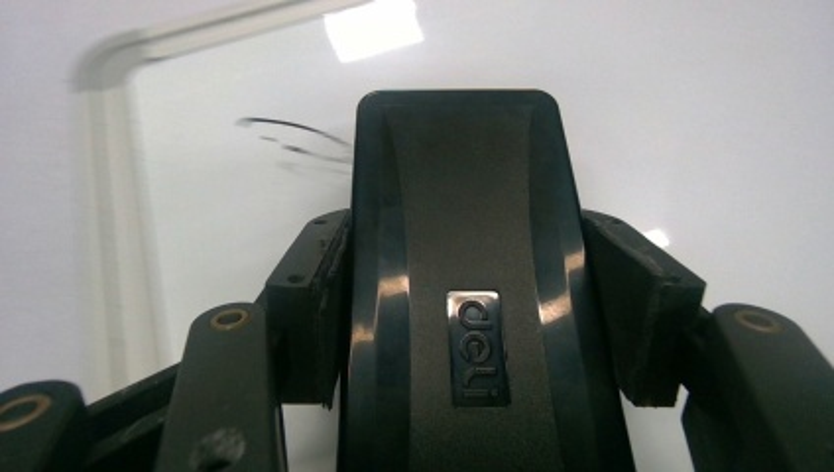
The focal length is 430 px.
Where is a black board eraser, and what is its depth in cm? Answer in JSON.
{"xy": [463, 295], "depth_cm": 8.0}
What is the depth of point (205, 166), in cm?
13.4
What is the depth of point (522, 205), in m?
0.09
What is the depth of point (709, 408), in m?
0.06
